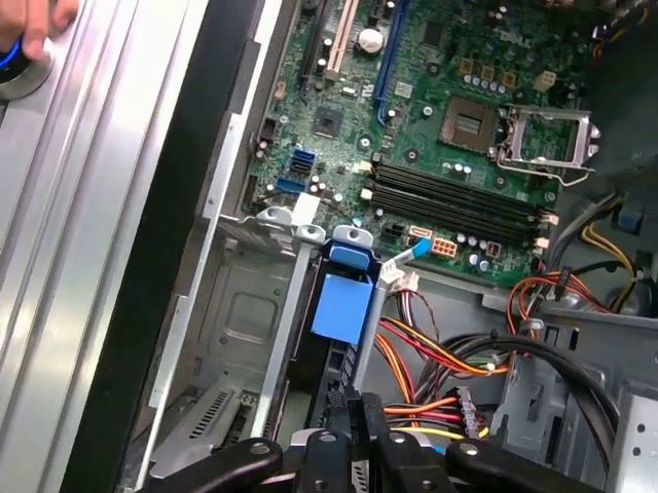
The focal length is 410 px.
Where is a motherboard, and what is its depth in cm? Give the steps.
Position in the image: (398, 97)
Edges: (276, 79), (572, 156)
Size in the image = sqrt((572 - 276)^2 + (156 - 79)^2) = 306 px
Physical size ≈ 24.3 cm
Depth = focal length * physical size / size in the image = 410 * 24.3 / 306 = 32.6 cm
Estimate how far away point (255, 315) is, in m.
0.32
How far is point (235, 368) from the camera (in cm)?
31.7
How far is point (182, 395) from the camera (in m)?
0.31
